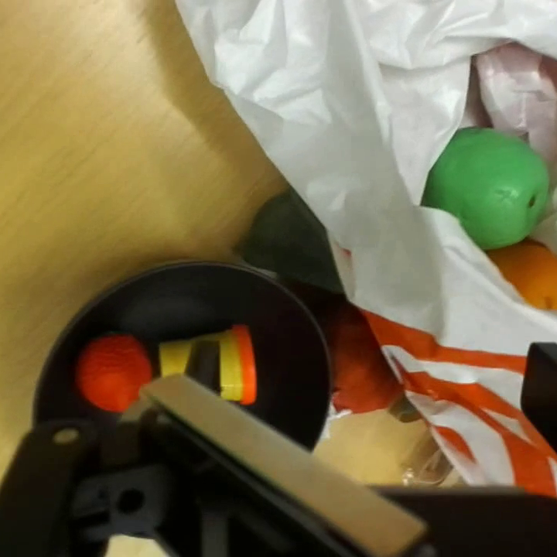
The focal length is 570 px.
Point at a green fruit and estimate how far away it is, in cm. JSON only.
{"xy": [490, 179], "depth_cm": 35.9}
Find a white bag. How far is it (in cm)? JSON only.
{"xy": [342, 72], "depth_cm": 24.9}
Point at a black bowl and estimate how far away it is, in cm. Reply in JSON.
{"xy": [183, 300], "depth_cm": 36.3}
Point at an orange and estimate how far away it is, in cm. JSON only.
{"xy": [534, 269], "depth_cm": 36.6}
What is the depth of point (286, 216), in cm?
36.1
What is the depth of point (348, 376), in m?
0.36
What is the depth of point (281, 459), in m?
0.09
